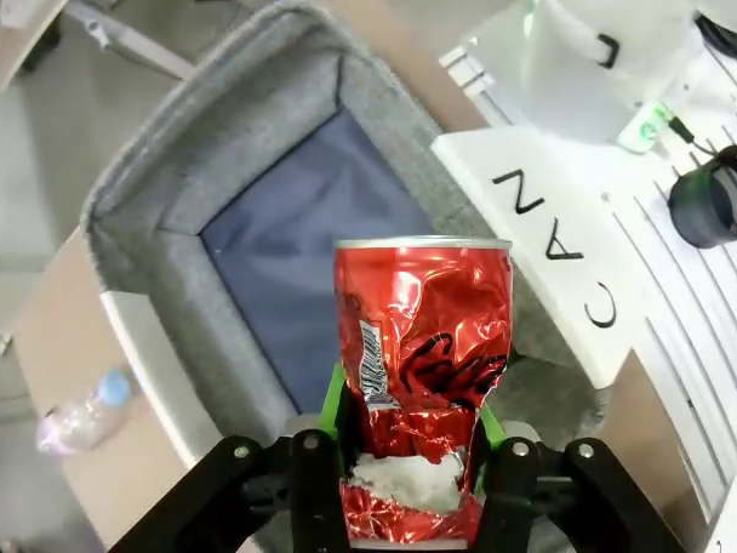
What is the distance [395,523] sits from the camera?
4.55 inches

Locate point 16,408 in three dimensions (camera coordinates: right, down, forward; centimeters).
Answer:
(-156.1, 56.9, 143.2)

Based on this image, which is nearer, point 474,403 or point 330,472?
point 330,472

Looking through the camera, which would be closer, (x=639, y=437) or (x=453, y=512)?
(x=453, y=512)

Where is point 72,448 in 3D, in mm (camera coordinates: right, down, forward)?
(-315, 179, 366)

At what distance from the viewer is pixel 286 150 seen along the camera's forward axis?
0.322m

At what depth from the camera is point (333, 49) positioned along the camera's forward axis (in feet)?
0.906

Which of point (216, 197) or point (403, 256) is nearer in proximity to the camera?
point (403, 256)

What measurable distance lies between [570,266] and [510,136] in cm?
7.7

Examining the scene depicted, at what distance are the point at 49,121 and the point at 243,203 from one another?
2.130 m

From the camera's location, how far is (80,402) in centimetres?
36.1

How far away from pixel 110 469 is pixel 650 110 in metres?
0.649

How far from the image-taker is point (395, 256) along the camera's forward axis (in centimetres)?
11.0

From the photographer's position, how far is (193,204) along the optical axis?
32.9 centimetres

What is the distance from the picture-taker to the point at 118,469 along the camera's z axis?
0.381 meters

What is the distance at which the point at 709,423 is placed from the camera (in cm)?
34.5

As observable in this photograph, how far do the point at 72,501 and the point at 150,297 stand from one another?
1.837 m

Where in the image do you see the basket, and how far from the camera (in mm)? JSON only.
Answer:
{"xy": [201, 172], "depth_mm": 312}

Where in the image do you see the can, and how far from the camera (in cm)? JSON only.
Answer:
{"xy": [420, 354], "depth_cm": 11.3}
